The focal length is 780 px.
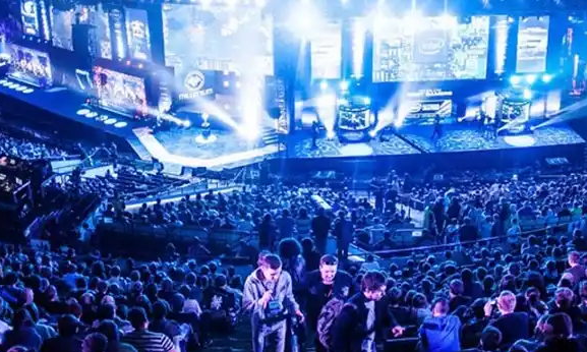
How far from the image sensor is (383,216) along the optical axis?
19643mm

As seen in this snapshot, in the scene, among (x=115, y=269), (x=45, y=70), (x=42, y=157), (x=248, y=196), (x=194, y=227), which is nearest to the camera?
(x=115, y=269)

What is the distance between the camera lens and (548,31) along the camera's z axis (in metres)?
29.9

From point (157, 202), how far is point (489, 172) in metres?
13.0

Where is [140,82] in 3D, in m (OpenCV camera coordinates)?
(-5.85, -3.57, 29.91)

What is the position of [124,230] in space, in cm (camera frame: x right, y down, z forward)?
(-369, 119, 1695)

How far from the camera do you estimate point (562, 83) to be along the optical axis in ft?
99.8

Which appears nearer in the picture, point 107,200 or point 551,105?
point 107,200

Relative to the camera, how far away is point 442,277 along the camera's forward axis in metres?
11.4

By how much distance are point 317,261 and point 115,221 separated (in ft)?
26.6

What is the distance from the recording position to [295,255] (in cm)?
905

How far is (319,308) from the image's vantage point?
907 cm

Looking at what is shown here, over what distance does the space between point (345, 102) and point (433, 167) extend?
14.2 feet

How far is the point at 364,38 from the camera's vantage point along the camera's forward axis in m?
29.1

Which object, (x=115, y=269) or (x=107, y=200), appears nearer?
(x=115, y=269)

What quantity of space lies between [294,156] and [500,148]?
7207 millimetres

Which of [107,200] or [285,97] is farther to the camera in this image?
[285,97]

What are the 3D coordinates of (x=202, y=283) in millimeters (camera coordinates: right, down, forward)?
(-1262, 1496, 10838)

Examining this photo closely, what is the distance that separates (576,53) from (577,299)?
24.4m

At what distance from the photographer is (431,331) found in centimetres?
708

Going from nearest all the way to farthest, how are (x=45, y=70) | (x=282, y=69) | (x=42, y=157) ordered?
(x=42, y=157) → (x=282, y=69) → (x=45, y=70)

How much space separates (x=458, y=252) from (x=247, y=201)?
639cm

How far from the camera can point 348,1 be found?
30790mm
